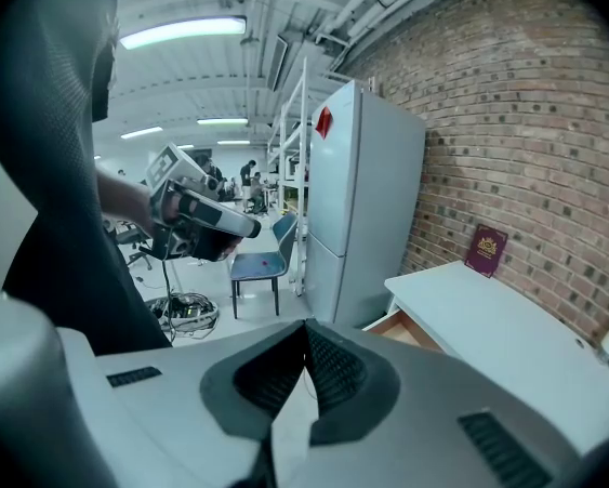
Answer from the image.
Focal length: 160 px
drawer (x, y):
x=406, y=329
